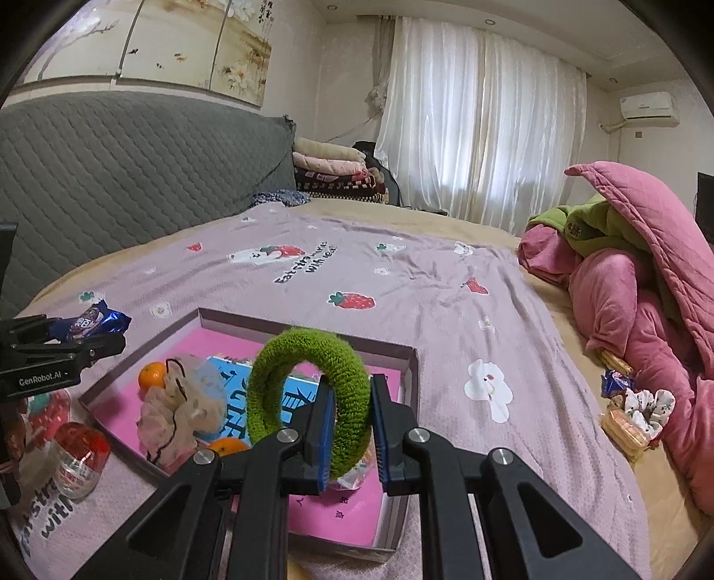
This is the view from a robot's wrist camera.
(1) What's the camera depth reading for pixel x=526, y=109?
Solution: roughly 1733 mm
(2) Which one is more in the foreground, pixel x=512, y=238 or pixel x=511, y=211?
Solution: pixel x=512, y=238
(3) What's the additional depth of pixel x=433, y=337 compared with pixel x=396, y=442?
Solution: roughly 306 mm
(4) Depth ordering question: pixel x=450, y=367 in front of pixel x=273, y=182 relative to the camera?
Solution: yes
